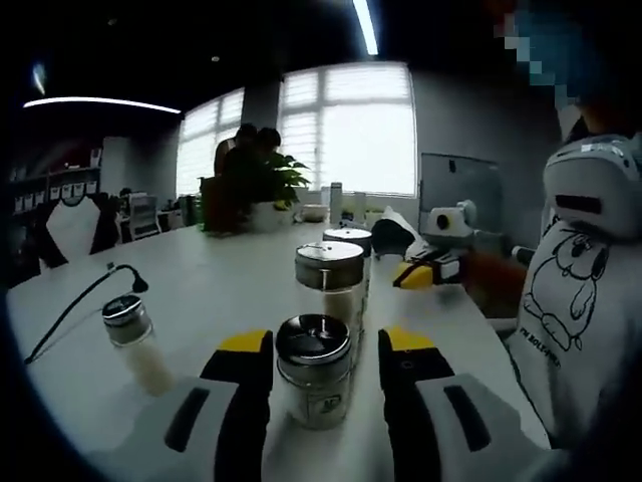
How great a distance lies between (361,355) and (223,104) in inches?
152.51

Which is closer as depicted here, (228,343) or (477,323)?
(228,343)

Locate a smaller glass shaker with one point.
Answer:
[135, 342]

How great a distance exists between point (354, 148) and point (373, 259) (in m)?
2.086

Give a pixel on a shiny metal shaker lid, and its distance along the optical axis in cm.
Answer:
(314, 370), 9.5 cm

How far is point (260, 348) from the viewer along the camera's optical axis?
0.086 m

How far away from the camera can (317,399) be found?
0.326 ft

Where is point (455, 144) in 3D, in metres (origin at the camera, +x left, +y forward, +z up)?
(-1.428, 1.875, 1.061)

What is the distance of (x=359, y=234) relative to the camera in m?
0.231

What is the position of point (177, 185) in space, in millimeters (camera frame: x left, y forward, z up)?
(2979, 3285, 1058)

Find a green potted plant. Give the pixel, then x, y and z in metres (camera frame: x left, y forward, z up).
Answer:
(263,186), at (0.281, 0.866, 0.228)

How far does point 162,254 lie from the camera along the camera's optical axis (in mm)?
516

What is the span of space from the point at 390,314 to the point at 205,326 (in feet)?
0.863

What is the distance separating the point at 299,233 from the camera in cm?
88.1

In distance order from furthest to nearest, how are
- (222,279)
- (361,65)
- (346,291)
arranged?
(361,65) → (222,279) → (346,291)

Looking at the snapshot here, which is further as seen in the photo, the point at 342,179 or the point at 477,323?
the point at 342,179

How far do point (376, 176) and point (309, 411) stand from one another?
2.402m

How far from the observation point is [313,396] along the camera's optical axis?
98 mm

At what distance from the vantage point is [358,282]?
159mm

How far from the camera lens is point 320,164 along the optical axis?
2.459 meters

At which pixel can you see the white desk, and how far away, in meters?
(216, 276), 0.401 meters
